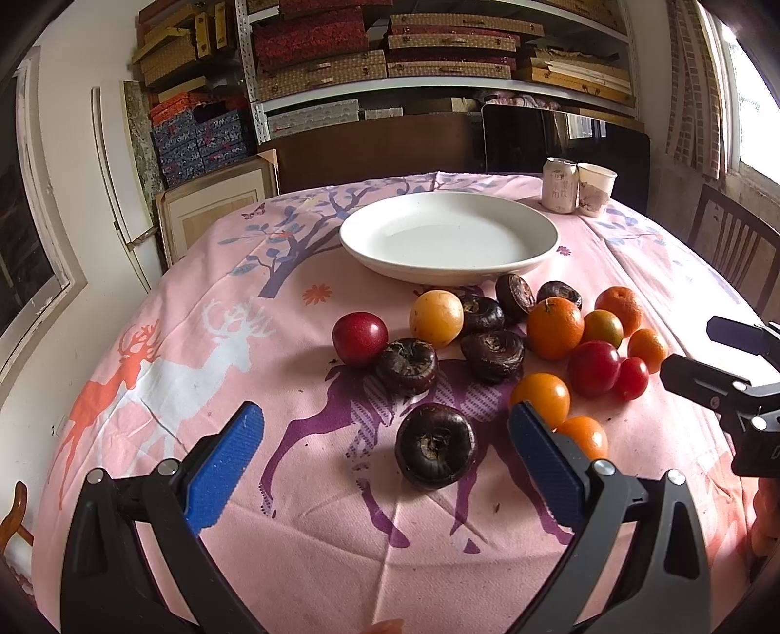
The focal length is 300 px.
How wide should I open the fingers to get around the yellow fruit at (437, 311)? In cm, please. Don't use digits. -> Four centimetres.
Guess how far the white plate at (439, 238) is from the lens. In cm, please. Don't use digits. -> Thirty-six centimetres.
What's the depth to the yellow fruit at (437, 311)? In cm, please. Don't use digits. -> Twenty centimetres.
